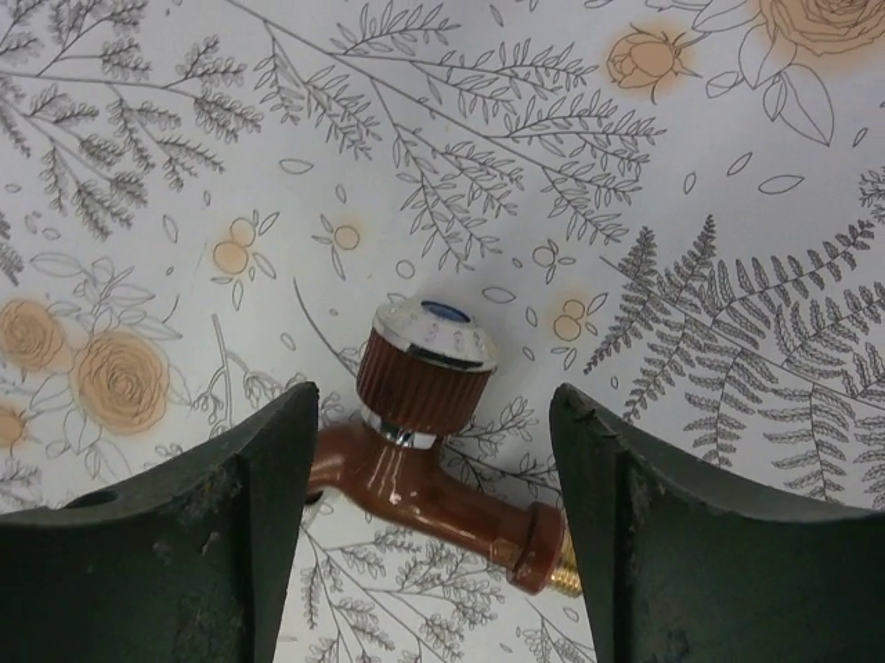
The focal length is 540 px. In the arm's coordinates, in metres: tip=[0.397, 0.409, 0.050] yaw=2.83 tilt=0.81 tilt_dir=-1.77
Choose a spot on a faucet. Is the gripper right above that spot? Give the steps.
Faucet: at (429, 470)
Where the gripper would land: (432, 397)
Offset right in the image ≈ -0.002 m
Offset up in the image ≈ -0.026 m
Image right, in the arm's axes = (cos(yaw), sin(yaw)) = (cos(2.83), sin(2.83)) = (-0.952, 0.307)
Image up, in the arm's axes = (-sin(yaw), cos(yaw)) = (-0.307, -0.952)
Move = offset right × image right + offset up × image up = -0.002 × (-0.952, 0.307) + (-0.026) × (-0.307, -0.952) = (0.010, 0.024) m
Goal = tip + move = (0.397, 0.409) + (0.010, 0.024) = (0.407, 0.433) m
Distance to move = √(0.010² + 0.024²) = 0.026 m
Lined up (within 0.02 m)? 0.026 ≥ 0.02, so no
